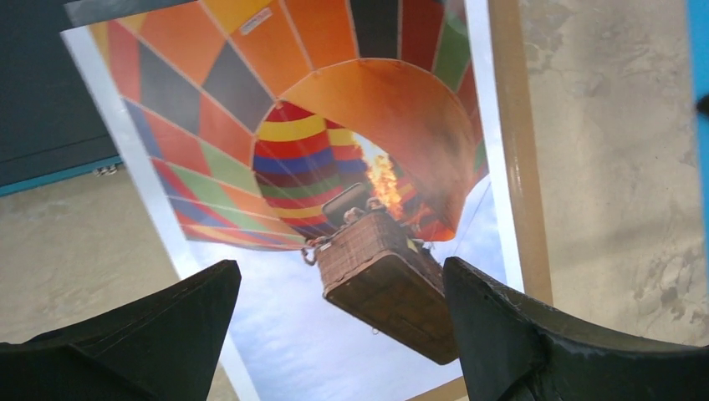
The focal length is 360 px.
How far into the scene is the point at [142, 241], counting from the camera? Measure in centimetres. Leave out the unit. 31.1
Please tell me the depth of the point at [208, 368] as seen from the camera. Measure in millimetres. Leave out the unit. 117
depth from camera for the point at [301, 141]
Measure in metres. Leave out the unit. 0.284
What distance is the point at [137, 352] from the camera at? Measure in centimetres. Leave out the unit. 7.8
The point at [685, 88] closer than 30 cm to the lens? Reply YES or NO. NO.
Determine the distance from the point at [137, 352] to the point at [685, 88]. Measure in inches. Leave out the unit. 21.6
